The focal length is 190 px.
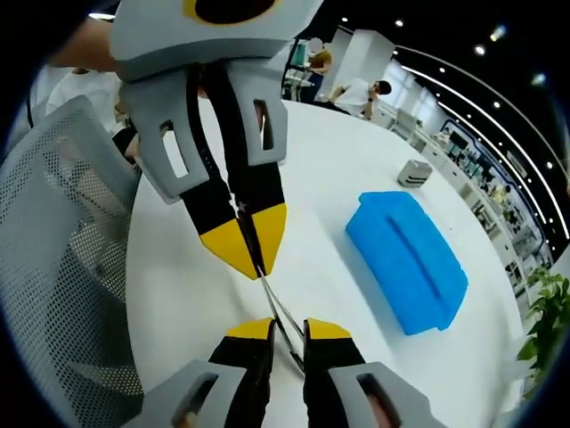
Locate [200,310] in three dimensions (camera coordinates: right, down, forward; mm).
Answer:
(-66, 64, 123)

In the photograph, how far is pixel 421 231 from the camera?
0.714 ft

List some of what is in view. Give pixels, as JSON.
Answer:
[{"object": "grey mesh chair", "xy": [62, 232]}, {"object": "thin metal tweezers", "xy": [272, 301]}]

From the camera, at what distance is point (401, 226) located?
0.25 m

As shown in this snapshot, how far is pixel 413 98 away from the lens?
3.66 meters

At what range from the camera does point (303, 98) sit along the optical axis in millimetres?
2028

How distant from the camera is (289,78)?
5.153 ft

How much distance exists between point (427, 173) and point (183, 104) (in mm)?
514

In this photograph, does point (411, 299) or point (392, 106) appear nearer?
point (411, 299)

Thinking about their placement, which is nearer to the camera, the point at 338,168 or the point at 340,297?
the point at 340,297

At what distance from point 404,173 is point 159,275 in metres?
0.47

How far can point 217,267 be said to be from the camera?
150mm

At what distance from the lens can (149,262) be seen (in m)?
0.13

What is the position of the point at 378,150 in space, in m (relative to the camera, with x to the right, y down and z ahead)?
(0.278, -0.235, 0.491)

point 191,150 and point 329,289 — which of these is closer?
point 191,150

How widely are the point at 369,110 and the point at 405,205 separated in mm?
1994

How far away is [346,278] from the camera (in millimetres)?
177

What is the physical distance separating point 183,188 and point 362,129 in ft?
2.35
